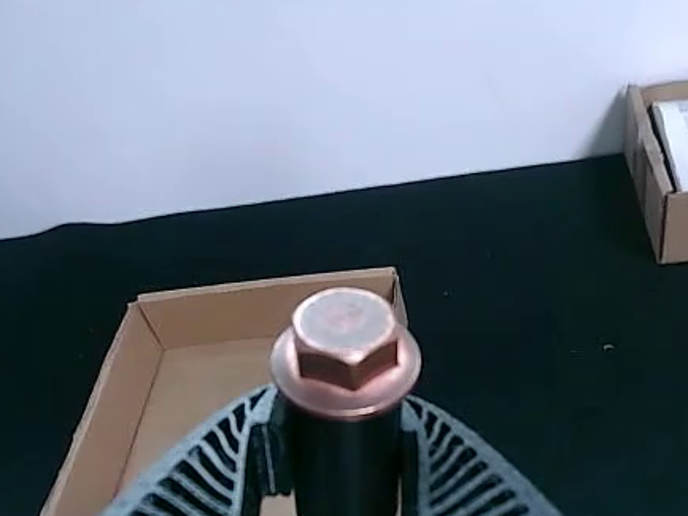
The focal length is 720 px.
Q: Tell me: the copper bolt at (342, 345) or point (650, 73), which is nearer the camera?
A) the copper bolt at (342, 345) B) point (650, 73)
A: A) the copper bolt at (342, 345)
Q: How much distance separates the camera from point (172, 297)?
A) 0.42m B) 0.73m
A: A) 0.42m
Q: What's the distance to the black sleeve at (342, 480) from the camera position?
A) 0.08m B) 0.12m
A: B) 0.12m
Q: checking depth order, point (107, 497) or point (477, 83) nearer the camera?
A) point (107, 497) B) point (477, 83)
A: A) point (107, 497)
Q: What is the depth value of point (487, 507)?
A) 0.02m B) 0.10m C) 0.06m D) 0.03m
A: B) 0.10m
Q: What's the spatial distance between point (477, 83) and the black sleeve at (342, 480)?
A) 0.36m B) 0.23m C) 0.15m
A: A) 0.36m
